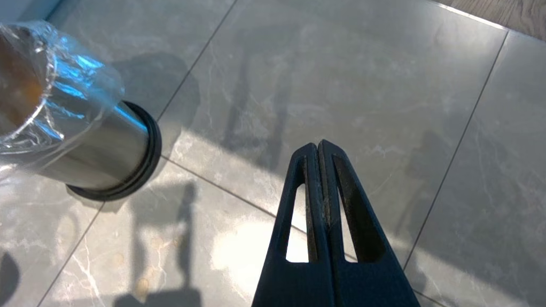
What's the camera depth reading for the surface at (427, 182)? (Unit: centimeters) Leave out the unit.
64.0
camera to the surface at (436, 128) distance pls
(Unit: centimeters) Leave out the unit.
67.0
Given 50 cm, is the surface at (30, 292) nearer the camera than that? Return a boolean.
false
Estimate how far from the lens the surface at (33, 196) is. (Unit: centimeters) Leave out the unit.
74.8
